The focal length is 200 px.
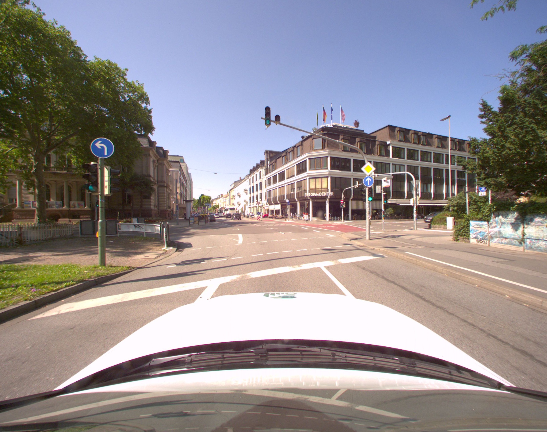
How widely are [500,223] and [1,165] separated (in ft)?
129

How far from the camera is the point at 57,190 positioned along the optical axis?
27823mm

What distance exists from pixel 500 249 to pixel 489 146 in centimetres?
387

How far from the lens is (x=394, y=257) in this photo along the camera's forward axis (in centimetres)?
718

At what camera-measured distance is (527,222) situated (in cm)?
741

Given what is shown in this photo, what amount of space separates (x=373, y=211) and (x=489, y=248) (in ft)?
101

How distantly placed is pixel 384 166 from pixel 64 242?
4463cm

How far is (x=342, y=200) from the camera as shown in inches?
1298

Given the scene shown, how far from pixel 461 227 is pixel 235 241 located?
11.5 meters

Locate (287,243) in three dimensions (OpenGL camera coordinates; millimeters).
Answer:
(518, -1469, -10778)

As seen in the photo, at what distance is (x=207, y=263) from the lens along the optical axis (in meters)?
6.71

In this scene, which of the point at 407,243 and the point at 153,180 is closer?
the point at 407,243

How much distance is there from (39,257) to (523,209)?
55.8ft

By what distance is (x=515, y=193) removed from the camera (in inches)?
329

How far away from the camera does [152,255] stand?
8177mm

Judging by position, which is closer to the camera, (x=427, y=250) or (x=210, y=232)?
(x=427, y=250)

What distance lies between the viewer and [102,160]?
6.08m

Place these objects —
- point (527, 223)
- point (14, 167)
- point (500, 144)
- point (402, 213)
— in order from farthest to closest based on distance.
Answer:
point (402, 213)
point (14, 167)
point (527, 223)
point (500, 144)

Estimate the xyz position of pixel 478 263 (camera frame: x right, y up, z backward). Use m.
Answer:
(5.56, -1.34, -5.67)

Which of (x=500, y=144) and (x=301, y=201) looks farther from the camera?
(x=301, y=201)

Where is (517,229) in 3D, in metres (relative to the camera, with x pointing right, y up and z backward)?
(8.98, -0.53, -7.65)

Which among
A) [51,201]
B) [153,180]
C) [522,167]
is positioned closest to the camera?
[522,167]

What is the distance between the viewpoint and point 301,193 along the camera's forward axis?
3729 centimetres
